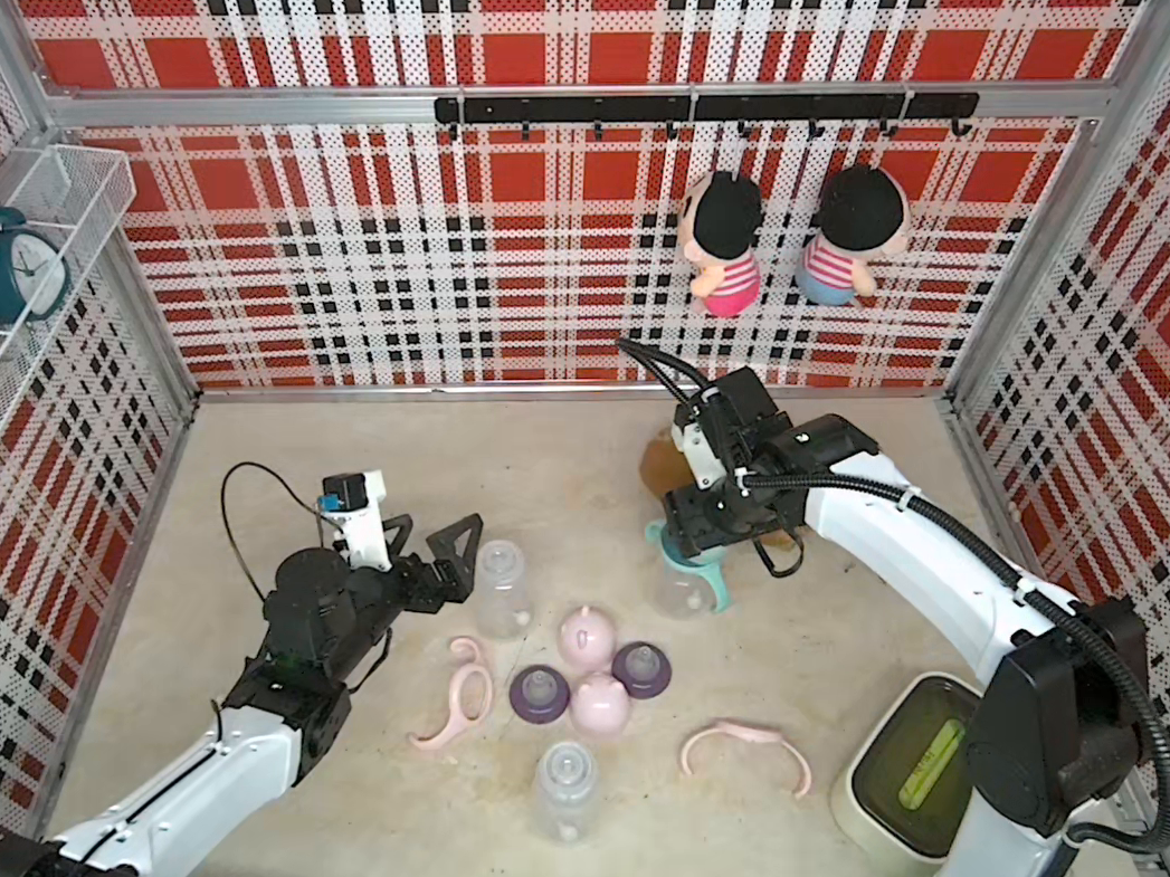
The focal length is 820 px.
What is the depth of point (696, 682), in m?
0.958
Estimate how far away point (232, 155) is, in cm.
98.1
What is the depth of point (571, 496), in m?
1.120
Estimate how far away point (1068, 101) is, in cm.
90.9
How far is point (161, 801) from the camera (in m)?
0.500
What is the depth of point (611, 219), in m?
1.074
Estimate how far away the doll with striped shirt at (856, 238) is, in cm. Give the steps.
Real span: about 16.1 cm
Endpoints: (834, 305), (878, 170)
Span in pixels = sqrt((878 - 834)^2 + (305 - 170)^2) = 142 px
Depth = focal length * real span / span in pixels = 820 * 16.1 / 142 = 93.0 cm
